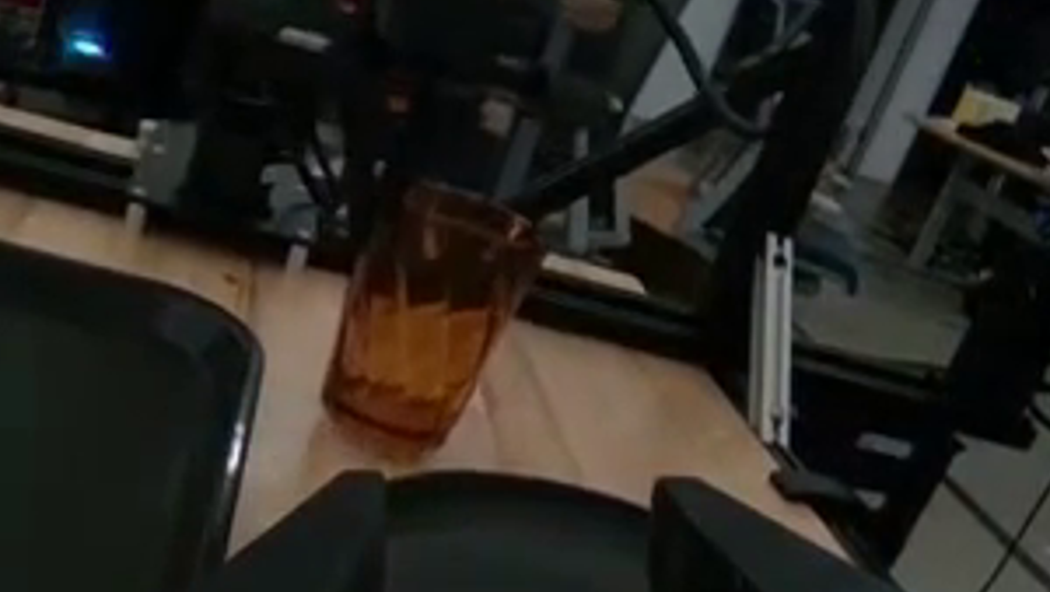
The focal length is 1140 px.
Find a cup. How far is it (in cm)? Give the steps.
Position in the image: (428, 303)
Edge pixels: (363, 421), (482, 202)
Span in the image = √((482 − 363)² + (421 − 202)²) = 249 px
Actual span ≈ 11.9 cm
Depth = focal length × actual span / span in the image = 1140 × 11.9 / 249 = 54.5 cm
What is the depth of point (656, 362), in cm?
80.5
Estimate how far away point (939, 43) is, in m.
5.04
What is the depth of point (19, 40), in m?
3.04
